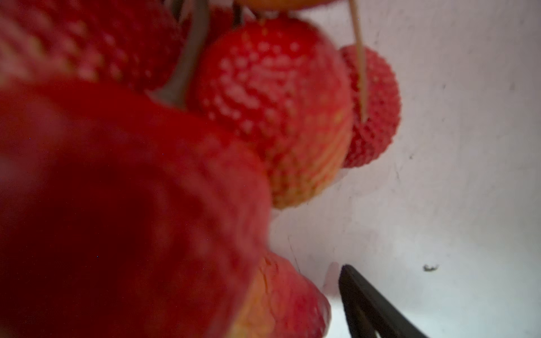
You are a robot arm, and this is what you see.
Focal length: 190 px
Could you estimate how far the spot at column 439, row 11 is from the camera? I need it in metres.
That's 0.075 metres.
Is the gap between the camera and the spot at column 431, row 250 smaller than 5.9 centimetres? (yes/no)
No.
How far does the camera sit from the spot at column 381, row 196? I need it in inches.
3.7 inches.
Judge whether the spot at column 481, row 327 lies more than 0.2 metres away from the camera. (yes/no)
No.
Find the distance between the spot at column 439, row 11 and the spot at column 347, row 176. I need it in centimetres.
Best guess: 7.0 centimetres.
